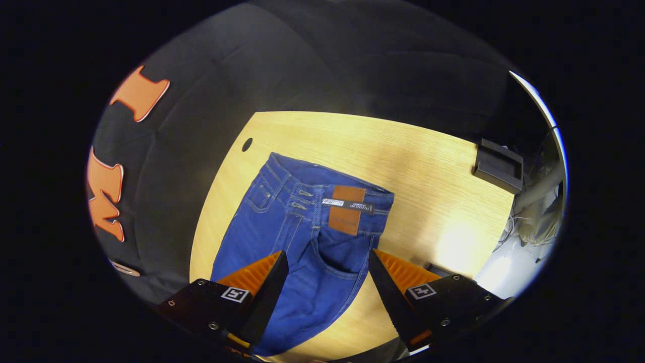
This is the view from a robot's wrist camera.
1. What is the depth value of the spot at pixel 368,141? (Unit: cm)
Approx. 23.6 centimetres
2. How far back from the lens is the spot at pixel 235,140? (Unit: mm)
Approx. 540 millimetres
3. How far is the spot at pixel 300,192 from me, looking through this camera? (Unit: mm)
Approx. 260 millimetres
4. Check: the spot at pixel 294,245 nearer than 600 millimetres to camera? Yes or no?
Yes
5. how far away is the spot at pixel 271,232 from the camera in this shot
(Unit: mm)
Approx. 262 millimetres
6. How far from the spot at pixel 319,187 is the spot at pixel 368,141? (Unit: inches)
Approx. 4.4 inches
